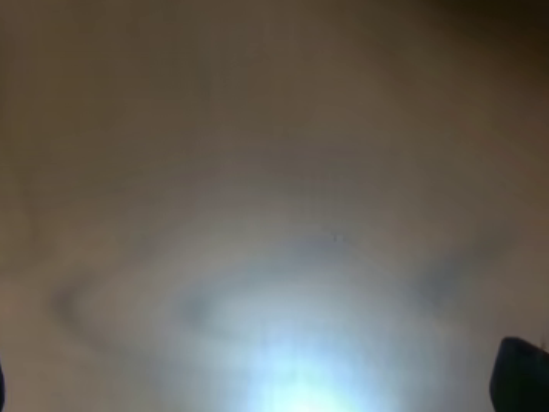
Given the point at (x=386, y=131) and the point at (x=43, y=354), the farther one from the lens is the point at (x=43, y=354).
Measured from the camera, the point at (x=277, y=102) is 11.3 inches away.
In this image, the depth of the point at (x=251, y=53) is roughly 11.3 inches.
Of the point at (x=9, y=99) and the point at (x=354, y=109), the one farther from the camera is the point at (x=9, y=99).
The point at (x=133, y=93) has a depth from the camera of 12.0 inches.
